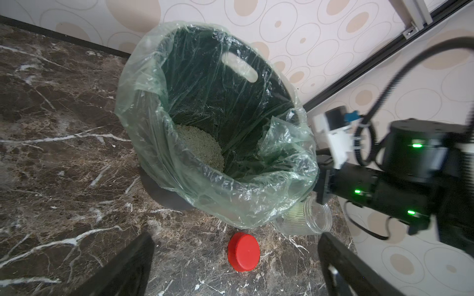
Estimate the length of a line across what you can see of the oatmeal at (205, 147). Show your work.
Real size ≈ 13.2 cm
Opposite edges: (181, 125), (224, 165)
Size in pixels = √((224 - 181)² + (165 - 125)²) = 59 px
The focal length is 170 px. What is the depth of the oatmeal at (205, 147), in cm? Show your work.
Depth = focal length × real size / size in pixels = 170 × 13.2 / 59 = 38.0 cm
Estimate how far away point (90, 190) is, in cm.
28.2
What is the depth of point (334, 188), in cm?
27.2
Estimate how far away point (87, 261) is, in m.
0.25
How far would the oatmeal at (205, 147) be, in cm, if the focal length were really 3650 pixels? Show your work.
Depth = focal length × real size / size in pixels = 3650 × 13.2 / 59 = 816.6 cm
